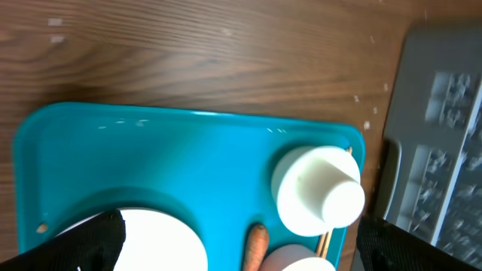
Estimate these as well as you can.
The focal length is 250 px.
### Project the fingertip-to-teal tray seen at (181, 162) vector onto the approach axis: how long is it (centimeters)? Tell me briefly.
17.3 cm along the approach axis.

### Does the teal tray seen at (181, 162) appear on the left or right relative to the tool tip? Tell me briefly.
Going by the photo, left.

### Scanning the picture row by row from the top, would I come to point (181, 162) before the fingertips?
Yes.

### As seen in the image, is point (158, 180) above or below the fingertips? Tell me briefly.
In the image, point (158, 180) is above the fingertips.

